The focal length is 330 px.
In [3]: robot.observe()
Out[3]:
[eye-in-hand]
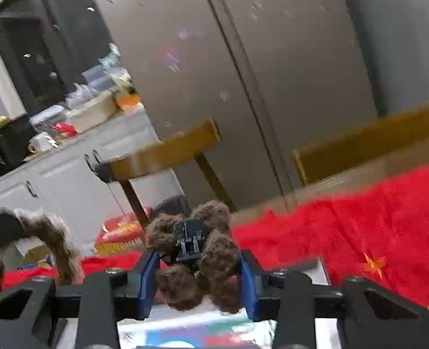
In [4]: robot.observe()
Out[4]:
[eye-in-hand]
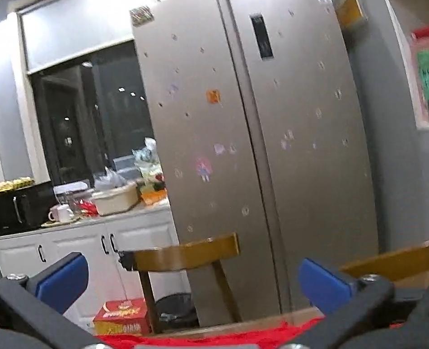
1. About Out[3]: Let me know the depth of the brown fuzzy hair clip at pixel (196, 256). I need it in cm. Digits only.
14
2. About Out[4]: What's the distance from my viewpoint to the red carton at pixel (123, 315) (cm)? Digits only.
173
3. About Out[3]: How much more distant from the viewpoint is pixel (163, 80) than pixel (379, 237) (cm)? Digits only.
95
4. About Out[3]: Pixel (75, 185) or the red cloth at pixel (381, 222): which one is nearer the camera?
red cloth at pixel (381, 222)
